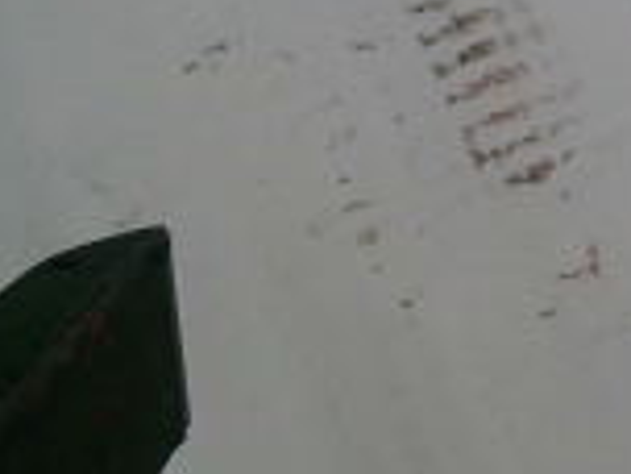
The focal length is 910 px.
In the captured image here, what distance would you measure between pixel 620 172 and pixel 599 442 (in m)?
0.08

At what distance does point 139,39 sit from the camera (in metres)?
0.29

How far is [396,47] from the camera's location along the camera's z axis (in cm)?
28.7

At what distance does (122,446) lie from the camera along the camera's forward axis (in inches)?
3.37

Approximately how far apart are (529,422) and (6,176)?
0.16 meters

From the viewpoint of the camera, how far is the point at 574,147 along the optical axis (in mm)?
274

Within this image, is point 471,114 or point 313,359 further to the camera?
point 471,114

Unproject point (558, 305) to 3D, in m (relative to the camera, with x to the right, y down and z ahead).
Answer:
(0.071, 0.020, 0.259)

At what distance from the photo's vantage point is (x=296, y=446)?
0.25 metres

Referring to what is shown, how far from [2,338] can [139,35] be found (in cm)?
22.7

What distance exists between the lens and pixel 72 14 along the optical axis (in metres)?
0.29

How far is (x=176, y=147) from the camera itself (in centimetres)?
27.9

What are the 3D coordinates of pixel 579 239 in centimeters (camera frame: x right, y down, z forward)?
(8.0, 0.1, 26.5)

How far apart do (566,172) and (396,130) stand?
5.4cm

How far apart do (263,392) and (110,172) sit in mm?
79

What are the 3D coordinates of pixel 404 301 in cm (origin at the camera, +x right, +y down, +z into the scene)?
(2.6, 1.9, 26.2)

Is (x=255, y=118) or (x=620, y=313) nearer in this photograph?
(x=620, y=313)

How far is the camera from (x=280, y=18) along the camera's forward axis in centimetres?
29.2

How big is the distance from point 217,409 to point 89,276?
6.82 inches

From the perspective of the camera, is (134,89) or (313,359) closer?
(313,359)

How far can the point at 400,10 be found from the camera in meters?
0.29
